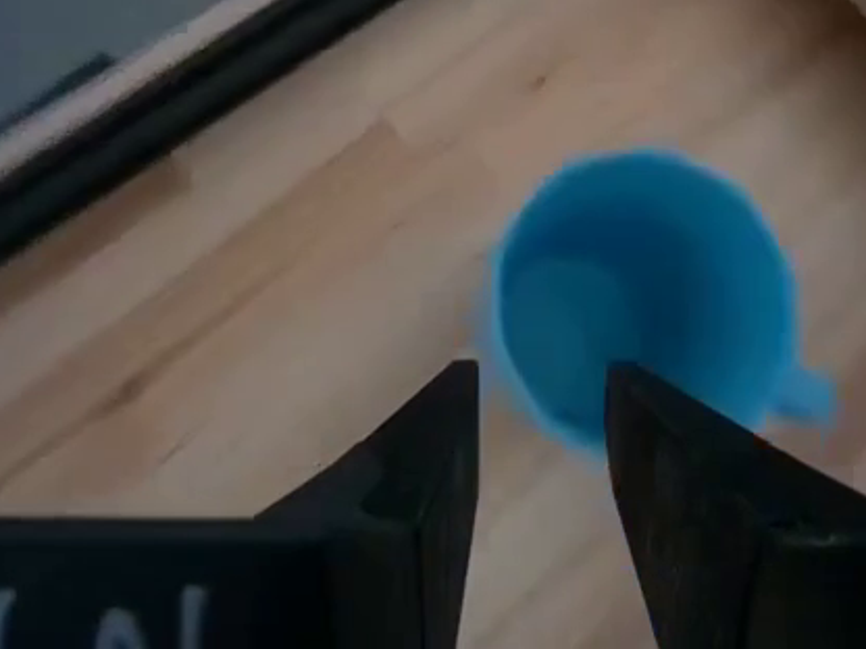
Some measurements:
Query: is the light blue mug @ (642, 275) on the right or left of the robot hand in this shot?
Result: Right.
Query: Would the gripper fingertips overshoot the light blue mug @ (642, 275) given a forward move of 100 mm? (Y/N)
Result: N.
